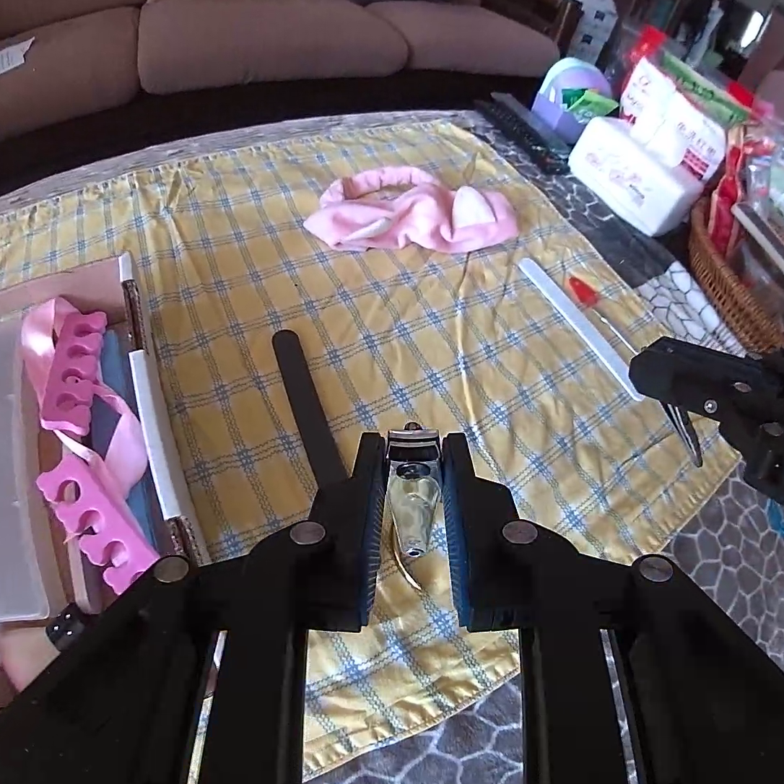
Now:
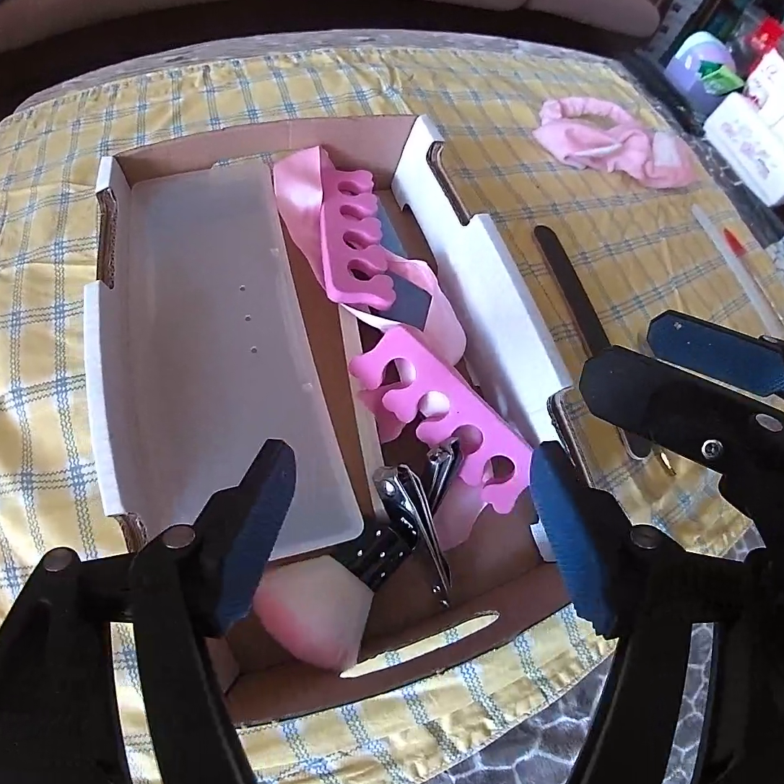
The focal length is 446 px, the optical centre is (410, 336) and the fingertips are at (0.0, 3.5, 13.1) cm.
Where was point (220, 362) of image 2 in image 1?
out of view
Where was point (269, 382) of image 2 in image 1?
out of view
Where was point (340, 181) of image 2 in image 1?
[77, 324]
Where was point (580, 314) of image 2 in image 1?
[303, 424]
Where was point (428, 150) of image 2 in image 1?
[124, 289]
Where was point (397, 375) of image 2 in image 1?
[68, 494]
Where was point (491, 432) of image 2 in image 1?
[134, 548]
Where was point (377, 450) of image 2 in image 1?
[78, 554]
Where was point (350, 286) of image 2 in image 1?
[55, 416]
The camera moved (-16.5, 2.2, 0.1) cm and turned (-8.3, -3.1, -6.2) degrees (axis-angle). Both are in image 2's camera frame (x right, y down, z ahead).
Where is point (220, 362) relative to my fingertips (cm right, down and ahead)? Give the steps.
Match in image 1: out of view, so can't triangulate
Depth by eye: about 16.4 cm
Right of the camera: about -7.5 cm
Down from the camera: about 1.0 cm
Offset = (right, down, depth) - fingertips = (-7.5, 1.0, 16.4) - (0.0, 3.5, 13.1) = (-7.5, -2.5, 3.3) cm
Between the fingers? no
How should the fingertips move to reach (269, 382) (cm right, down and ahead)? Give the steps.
Match in image 1: out of view, so can't triangulate
Depth by eye: about 16.7 cm
Right of the camera: about -5.5 cm
Down from the camera: about 1.8 cm
Offset = (right, down, depth) - fingertips = (-5.5, 1.8, 16.7) - (0.0, 3.5, 13.1) = (-5.5, -1.7, 3.6) cm
Between the fingers? no
